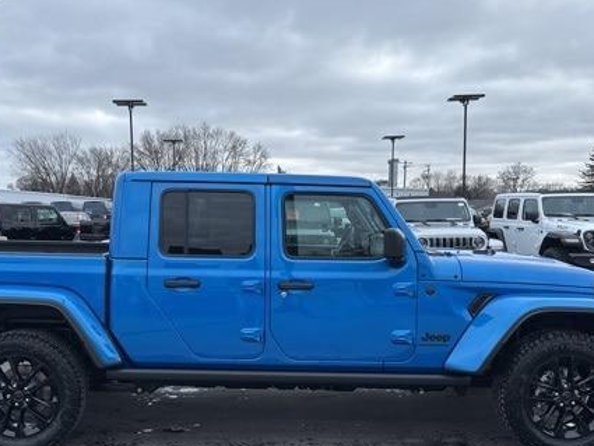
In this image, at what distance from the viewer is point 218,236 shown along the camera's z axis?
173 inches

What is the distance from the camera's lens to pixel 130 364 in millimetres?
4342

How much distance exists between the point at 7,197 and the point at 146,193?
244ft

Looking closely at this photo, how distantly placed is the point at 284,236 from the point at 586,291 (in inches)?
81.4

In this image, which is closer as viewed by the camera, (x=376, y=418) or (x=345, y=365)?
(x=345, y=365)

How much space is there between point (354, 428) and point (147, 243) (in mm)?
2112

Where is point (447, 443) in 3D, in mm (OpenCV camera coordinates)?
(1073, 1574, 4651)

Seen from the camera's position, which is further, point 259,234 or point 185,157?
point 185,157

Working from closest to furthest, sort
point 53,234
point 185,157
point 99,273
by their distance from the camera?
1. point 99,273
2. point 53,234
3. point 185,157

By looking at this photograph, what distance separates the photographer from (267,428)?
16.0 feet

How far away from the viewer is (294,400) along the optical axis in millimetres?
5604

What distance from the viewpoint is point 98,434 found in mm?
4662

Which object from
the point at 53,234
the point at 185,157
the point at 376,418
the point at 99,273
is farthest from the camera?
the point at 185,157

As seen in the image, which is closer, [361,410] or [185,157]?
[361,410]

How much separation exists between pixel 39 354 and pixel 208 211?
147 centimetres

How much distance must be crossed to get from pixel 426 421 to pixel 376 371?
1.05 meters

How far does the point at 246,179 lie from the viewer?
14.7 ft

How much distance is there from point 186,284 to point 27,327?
4.14 feet

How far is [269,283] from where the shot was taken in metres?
4.29

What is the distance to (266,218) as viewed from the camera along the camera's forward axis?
439 cm

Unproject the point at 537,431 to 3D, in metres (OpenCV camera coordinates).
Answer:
(1.59, 1.38, 4.38)

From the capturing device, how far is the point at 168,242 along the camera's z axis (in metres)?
4.34

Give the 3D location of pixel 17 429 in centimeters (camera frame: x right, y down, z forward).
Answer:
(-189, 140, 423)
